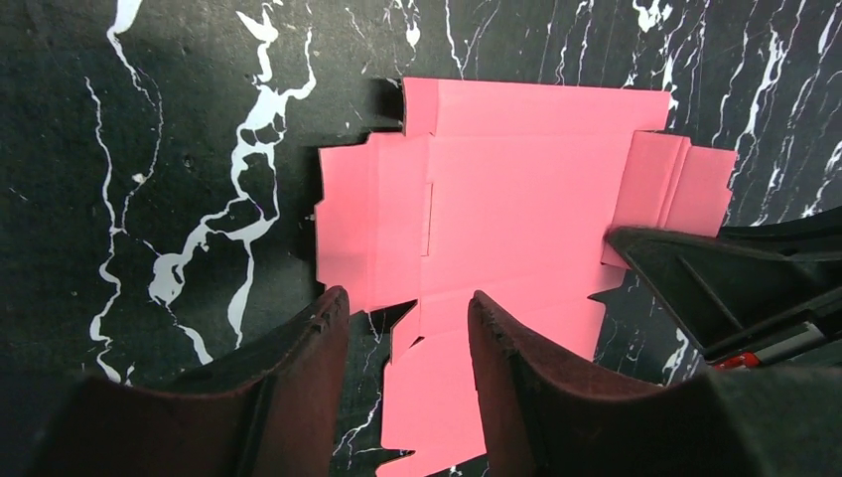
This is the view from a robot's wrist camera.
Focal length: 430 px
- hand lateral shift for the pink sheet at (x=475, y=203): right: 3 centimetres
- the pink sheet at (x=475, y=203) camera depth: 21 centimetres
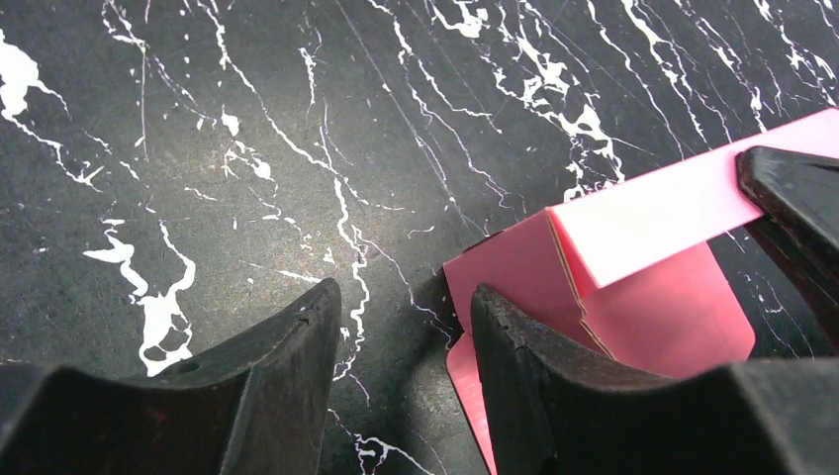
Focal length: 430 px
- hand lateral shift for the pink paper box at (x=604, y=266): right: 5 centimetres
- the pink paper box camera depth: 10 centimetres
